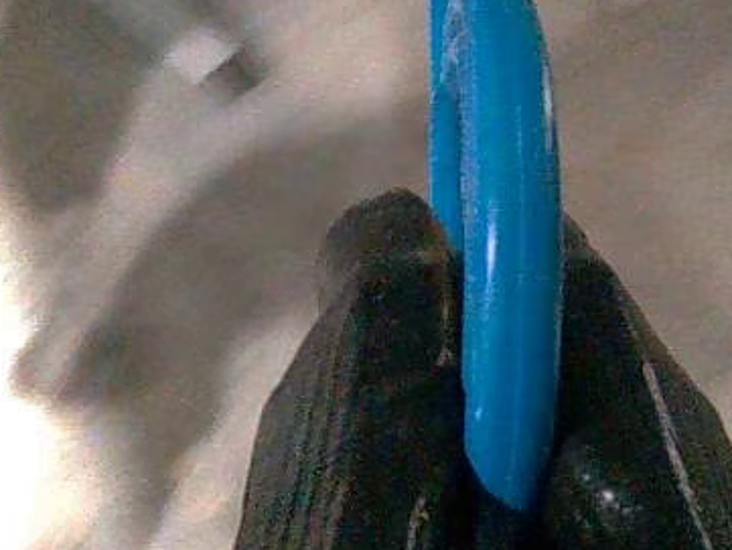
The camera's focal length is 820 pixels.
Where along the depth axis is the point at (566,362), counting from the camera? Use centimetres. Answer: 6.7
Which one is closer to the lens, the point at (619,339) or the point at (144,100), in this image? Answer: point at (619,339)
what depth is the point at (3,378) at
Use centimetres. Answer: 68.4
